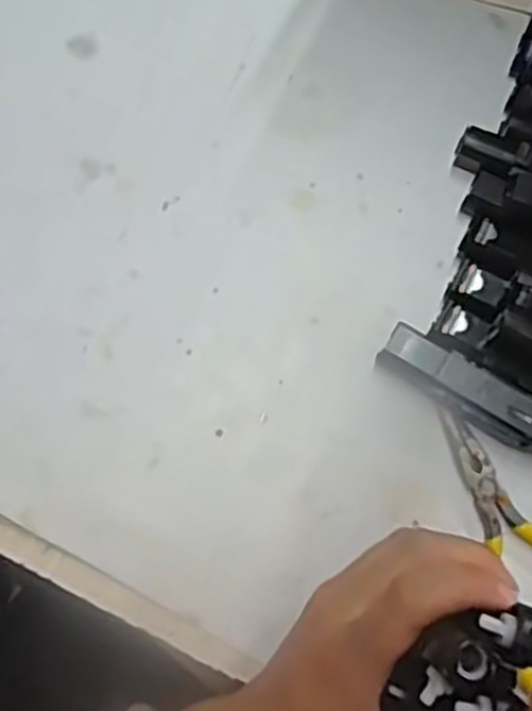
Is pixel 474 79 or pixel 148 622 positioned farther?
pixel 474 79

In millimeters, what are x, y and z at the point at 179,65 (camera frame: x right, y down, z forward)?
(-49, -164, 418)

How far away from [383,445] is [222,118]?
0.631ft

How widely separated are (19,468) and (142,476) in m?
0.059

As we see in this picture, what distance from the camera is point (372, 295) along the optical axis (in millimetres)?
395

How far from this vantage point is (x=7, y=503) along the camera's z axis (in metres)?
0.376

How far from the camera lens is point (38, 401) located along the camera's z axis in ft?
1.264

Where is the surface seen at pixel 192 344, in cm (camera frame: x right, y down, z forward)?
(-3.7, -0.6, 39.2)

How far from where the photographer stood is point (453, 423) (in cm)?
37.8

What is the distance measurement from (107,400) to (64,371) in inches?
1.06

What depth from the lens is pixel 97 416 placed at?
38.2cm

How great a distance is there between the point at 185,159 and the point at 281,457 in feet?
0.536

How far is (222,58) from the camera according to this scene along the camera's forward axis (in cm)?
41.7

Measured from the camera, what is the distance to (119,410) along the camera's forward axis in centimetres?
38.3

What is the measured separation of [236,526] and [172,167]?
186mm

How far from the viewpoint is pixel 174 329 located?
39.3 centimetres

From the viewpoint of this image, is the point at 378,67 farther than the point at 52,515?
Yes

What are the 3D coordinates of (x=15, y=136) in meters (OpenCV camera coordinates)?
(-0.139, -0.121, 0.413)

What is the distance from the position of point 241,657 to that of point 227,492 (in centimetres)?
6.9

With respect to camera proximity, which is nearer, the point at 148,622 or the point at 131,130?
the point at 148,622

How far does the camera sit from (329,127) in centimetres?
41.1
